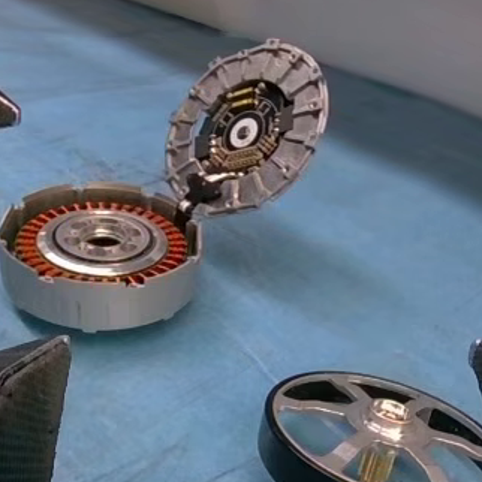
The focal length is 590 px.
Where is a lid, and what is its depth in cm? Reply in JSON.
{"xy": [247, 127], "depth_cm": 29.6}
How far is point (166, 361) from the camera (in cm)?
25.5
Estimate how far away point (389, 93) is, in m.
0.63
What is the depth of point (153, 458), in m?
0.21
